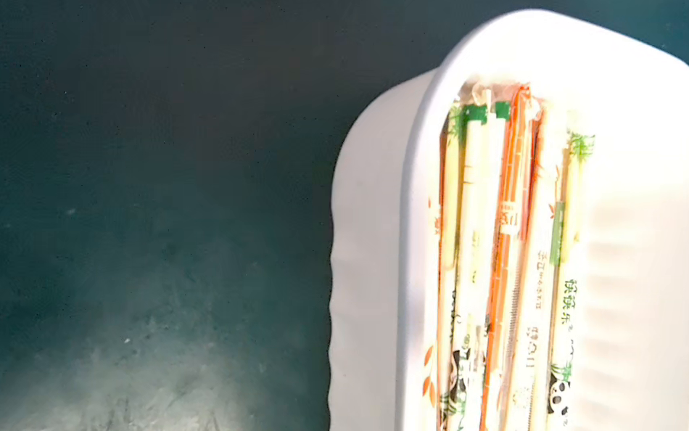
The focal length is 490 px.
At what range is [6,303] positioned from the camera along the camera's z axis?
133mm

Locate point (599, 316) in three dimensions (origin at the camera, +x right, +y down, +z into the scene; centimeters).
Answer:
(12.6, 4.7, 22.2)

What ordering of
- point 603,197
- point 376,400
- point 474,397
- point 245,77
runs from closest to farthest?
point 376,400, point 245,77, point 474,397, point 603,197

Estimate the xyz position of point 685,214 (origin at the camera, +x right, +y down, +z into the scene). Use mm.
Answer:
(142, 0, 183)

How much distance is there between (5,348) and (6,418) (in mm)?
17

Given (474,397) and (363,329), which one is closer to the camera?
(363,329)

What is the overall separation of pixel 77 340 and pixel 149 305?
18 millimetres

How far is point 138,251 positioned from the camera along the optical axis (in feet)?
0.47

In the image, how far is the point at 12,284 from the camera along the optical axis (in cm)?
13.3

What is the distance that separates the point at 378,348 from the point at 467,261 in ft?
0.19

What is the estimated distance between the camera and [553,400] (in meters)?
0.20

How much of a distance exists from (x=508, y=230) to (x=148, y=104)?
0.12 meters

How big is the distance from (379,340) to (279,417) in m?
0.06

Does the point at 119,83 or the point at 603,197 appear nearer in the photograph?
the point at 119,83

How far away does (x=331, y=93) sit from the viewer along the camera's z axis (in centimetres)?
16.4

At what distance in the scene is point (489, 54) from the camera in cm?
11.6

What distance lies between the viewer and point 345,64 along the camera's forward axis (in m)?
0.17

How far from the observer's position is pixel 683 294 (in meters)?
0.19

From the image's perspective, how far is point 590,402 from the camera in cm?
22.8

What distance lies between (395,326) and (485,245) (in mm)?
73

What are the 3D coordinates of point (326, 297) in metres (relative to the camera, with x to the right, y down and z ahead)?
(-0.005, 0.027, 0.172)

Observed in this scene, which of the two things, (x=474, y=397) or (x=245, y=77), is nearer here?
(x=245, y=77)

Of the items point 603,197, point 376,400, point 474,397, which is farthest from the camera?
point 603,197
